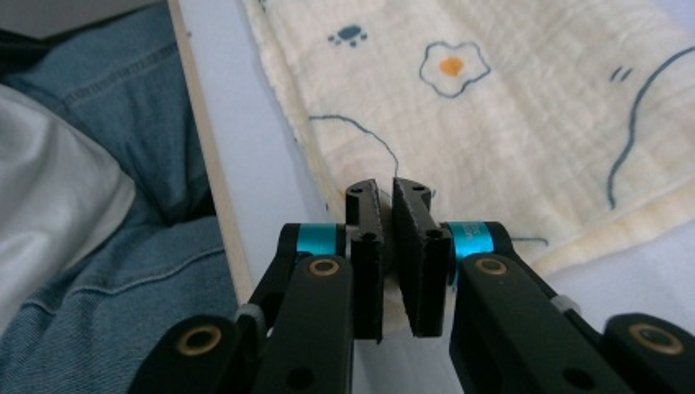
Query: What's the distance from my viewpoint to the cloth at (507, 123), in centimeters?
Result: 13.0 centimeters.
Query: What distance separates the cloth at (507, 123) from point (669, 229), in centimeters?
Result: 5.8 centimeters.
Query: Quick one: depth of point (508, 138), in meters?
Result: 0.127 meters.
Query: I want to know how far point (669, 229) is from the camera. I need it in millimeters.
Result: 105 millimeters.
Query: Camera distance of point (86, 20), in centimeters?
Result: 126.4 centimeters.
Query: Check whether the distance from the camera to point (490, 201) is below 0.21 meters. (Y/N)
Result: Y.
